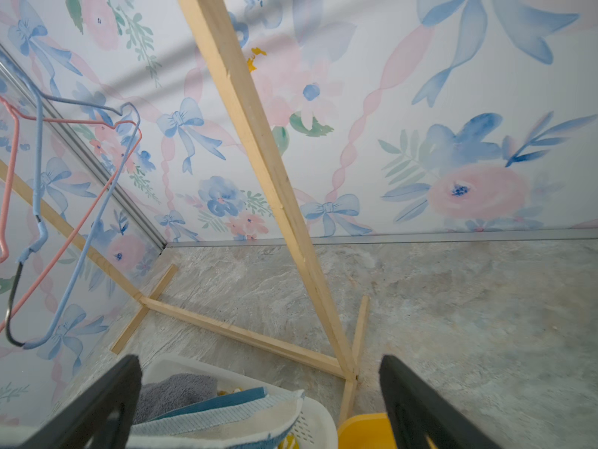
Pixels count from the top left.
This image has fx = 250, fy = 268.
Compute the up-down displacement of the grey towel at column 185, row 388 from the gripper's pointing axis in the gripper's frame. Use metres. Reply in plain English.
To line the gripper up with the grey towel at column 185, row 388 in its own frame, it must move 0.242 meters down.
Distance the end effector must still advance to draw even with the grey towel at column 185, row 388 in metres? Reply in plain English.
Moving straight along its axis, the tool tip reaches the level of the grey towel at column 185, row 388 after 0.144 meters.
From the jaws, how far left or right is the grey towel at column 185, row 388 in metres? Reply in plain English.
The arm's lateral step to align the jaws with the grey towel at column 185, row 388 is 0.105 meters left.
